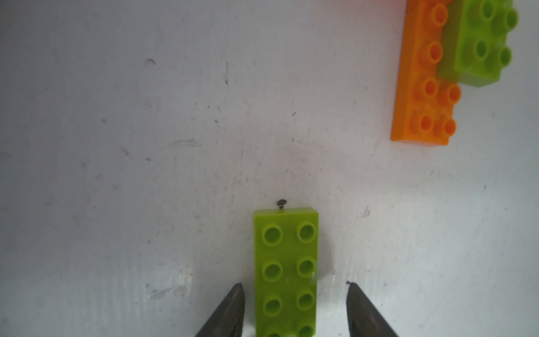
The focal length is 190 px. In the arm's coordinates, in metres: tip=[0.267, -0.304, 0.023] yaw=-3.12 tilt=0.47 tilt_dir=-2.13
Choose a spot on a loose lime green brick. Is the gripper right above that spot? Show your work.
Loose lime green brick: at (285, 271)
Going straight down, the gripper lands at: (283, 285)
Gap right in the image ~ -0.001 m
Gap up in the image ~ 0.012 m
Image right, in the arm's axes = (cos(yaw), sin(yaw)) = (cos(-3.12), sin(-3.12)) = (-1.000, -0.022)
Image up, in the arm's axes = (-sin(yaw), cos(yaw)) = (0.022, -1.000)
Move = gap right * image right + gap up * image up = -0.001 * (-1.000, -0.022) + 0.012 * (0.022, -1.000) = (0.001, -0.012) m
Goal = tip + move = (0.267, -0.304) + (0.001, -0.012) = (0.268, -0.316) m
Length of the move = sqrt(0.001**2 + (-0.012)**2) = 0.012 m
Lined up (within 0.02 m)? 0.012 < 0.02, so yes
